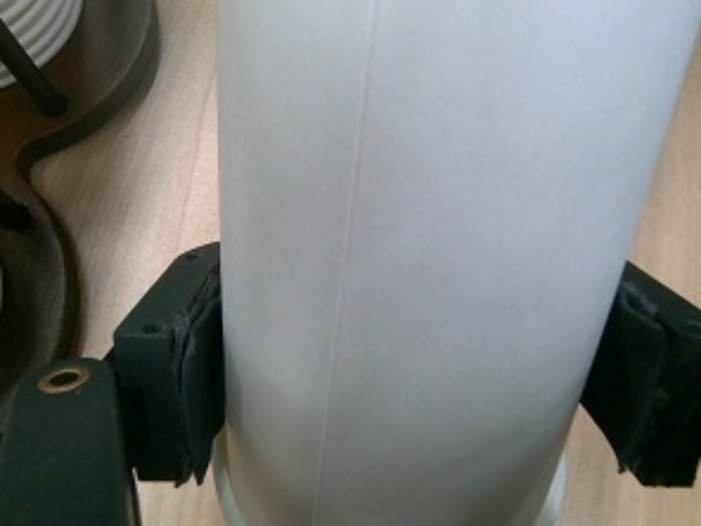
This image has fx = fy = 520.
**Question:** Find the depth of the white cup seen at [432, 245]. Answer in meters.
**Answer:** 0.049 meters

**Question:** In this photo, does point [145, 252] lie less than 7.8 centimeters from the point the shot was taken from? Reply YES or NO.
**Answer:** NO

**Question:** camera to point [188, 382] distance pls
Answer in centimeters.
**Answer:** 7.0 centimeters

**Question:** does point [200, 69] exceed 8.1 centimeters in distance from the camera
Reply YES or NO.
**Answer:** YES

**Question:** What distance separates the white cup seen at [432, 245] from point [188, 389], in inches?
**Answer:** 1.6 inches

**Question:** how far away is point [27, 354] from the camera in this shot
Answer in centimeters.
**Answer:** 13.8 centimeters

